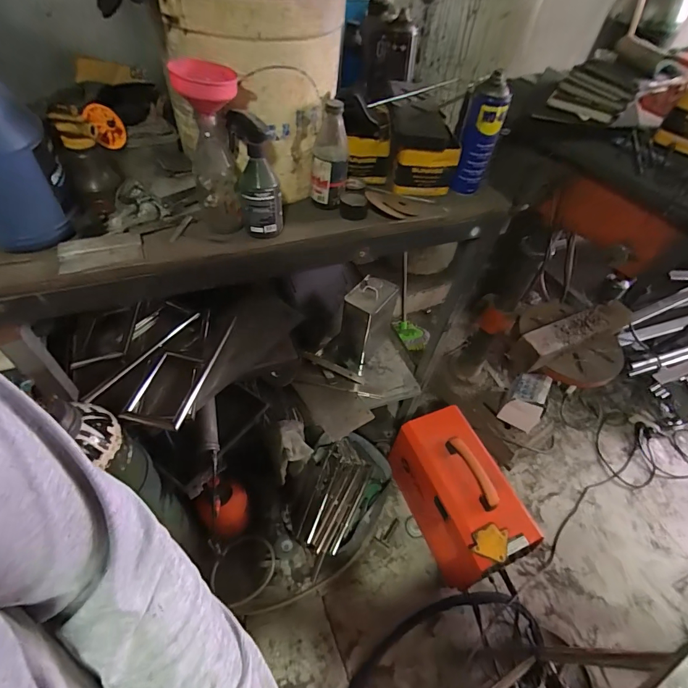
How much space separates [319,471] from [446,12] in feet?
5.034

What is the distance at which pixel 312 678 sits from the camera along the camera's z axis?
1110 mm

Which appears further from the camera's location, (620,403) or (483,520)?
(620,403)

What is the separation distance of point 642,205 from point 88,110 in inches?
43.30

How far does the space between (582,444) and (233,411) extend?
146.5 centimetres

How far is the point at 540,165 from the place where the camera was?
1.043m

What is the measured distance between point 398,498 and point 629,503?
0.903 meters

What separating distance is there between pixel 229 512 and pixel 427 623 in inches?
27.19

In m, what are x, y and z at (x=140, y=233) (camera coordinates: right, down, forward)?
(-0.321, -0.174, 0.625)

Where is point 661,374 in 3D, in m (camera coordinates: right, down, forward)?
(1.437, 0.138, 1.794)

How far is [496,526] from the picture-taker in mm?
1044

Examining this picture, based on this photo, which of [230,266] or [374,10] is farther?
[374,10]

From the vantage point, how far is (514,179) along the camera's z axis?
1.144 m

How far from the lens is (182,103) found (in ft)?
1.962

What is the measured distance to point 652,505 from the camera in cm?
153.2

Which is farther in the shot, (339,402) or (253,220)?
(339,402)

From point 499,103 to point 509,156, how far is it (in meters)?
0.516

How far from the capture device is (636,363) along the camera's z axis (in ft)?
5.751

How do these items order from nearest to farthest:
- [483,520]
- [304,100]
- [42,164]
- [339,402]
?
[42,164] < [304,100] < [483,520] < [339,402]

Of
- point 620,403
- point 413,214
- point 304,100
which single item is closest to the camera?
point 304,100

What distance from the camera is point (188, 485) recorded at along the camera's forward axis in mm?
960

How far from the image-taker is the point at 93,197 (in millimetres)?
619

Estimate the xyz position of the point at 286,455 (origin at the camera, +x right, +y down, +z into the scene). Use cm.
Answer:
(-15.2, 29.3, 104.4)
